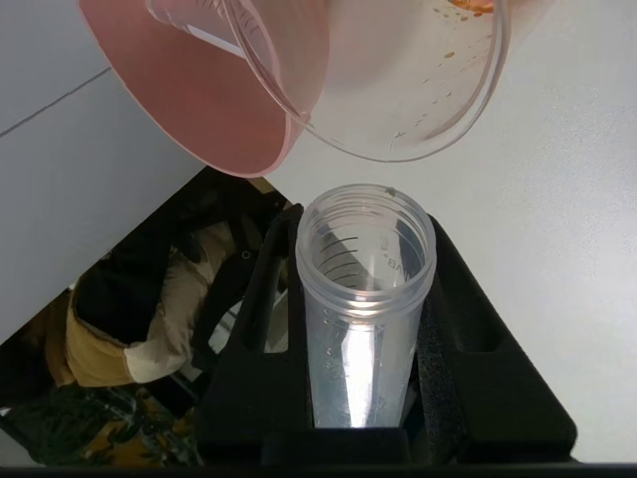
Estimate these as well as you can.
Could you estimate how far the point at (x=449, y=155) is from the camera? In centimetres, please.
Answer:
25.3 centimetres.
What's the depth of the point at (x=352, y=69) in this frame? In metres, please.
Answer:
0.257 metres.
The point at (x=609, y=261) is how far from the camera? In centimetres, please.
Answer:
23.3 centimetres.
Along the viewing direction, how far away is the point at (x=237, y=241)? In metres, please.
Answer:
1.177 metres.
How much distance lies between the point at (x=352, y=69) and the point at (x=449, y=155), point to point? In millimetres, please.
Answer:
78 millimetres.
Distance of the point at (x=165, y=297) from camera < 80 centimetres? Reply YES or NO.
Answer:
NO.
